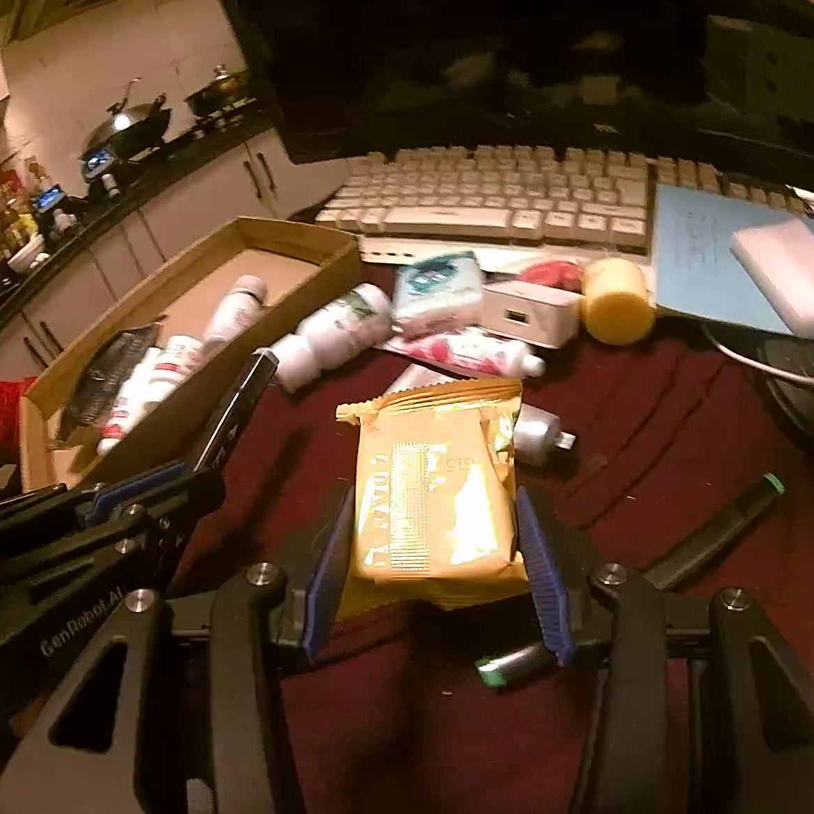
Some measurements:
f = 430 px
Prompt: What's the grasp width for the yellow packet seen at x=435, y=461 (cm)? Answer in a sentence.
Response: Measured across, the yellow packet seen at x=435, y=461 comes to 4.4 cm.

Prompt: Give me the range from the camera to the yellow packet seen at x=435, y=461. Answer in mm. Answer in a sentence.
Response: From the viewpoint of this photo, the yellow packet seen at x=435, y=461 is 118 mm away.

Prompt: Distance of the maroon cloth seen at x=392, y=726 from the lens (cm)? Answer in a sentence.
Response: The maroon cloth seen at x=392, y=726 appears at a camera distance of 11.9 cm.

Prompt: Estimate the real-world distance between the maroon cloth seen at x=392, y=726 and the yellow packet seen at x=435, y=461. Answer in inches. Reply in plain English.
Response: Straight-line distance, the maroon cloth seen at x=392, y=726 to the yellow packet seen at x=435, y=461: 4.1 in.

